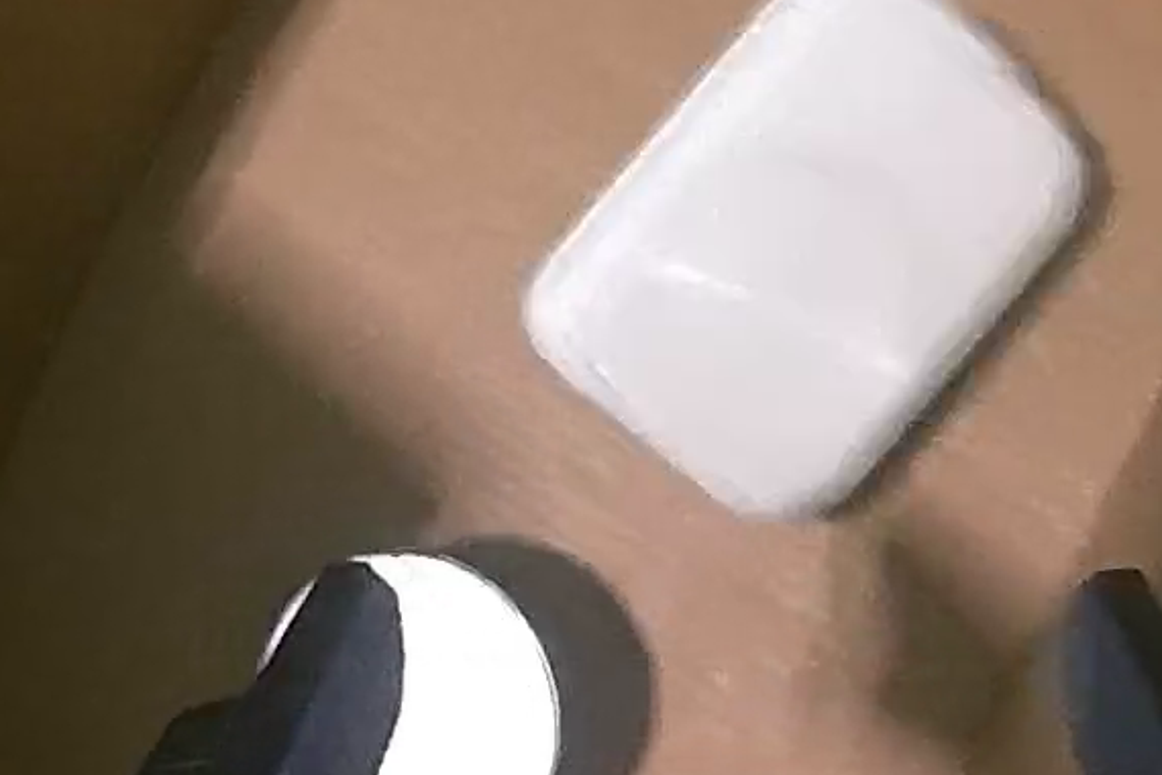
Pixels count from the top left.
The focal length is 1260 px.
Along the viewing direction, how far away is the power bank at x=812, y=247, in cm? 21.3
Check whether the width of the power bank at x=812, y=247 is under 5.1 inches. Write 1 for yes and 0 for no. 1
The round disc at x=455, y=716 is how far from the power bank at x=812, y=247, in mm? 102
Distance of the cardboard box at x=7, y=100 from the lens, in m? 0.222
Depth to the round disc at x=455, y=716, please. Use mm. 205
